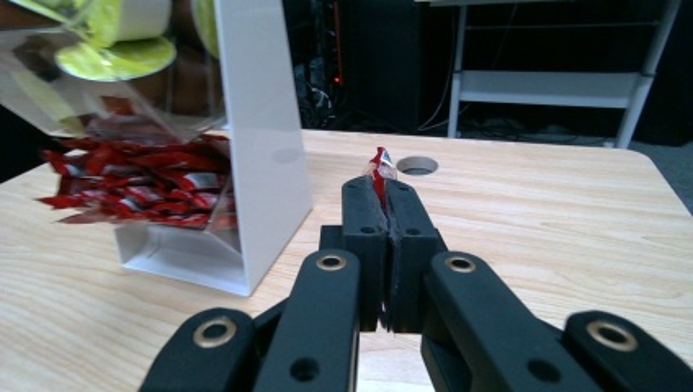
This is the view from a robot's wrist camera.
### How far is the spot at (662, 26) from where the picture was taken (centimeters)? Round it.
Roughly 133 centimeters.

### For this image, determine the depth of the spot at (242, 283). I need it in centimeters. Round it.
About 29 centimeters.

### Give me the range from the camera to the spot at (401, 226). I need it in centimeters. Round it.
8 centimeters from the camera.

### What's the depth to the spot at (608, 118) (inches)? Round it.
About 73 inches.

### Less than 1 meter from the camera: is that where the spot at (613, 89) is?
no

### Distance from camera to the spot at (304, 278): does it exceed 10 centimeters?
no

